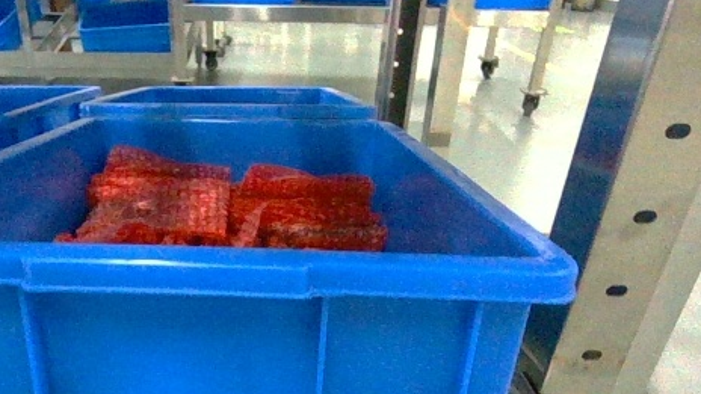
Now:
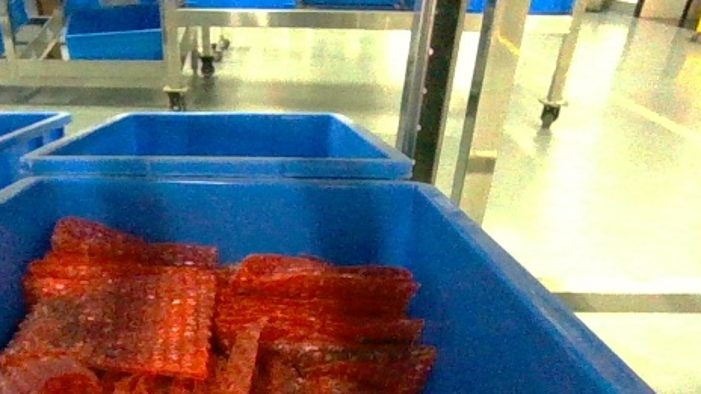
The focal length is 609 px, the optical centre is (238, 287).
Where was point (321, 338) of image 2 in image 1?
[305, 222]
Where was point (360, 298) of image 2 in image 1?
[334, 197]
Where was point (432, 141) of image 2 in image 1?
[402, 107]
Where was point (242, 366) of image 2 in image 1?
[249, 227]
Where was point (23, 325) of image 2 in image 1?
[91, 213]
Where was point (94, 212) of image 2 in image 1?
[137, 143]
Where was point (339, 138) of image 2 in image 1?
[327, 104]
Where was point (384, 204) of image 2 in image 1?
[355, 137]
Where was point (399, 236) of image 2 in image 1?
[366, 161]
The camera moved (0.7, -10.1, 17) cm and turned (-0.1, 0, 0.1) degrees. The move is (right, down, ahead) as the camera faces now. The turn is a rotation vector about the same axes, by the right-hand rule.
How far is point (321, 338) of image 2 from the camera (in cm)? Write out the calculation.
Match in image 1: (305, 222)
Lens distortion: small
Corrected for the turn = (305, 222) rotated by (0.1, 0, -0.1) degrees = (305, 221)
Shift in y = 221 - 338 = -117 px
Pixels from centre = 221 - 287 = -66 px
Depth = (focal length * move down - pixels from centre * move ahead) / shift = (609 * (-10.1) - (-66) * 17) / (-117) = (-6150.9 - (-1122)) / (-117) = -5028.9 / (-117) = 43.0 cm
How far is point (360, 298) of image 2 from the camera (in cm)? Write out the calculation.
Match in image 1: (334, 197)
Lens distortion: small
Corrected for the turn = (334, 197) rotated by (0.1, 0, -0.1) degrees = (334, 196)
Shift in y = 196 - 298 = -102 px
Pixels from centre = 196 - 287 = -91 px
Depth = (focal length * move down - pixels from centre * move ahead) / shift = (609 * (-10.1) - (-91) * 17) / (-102) = (-6150.9 - (-1547)) / (-102) = -4603.9 / (-102) = 45.1 cm
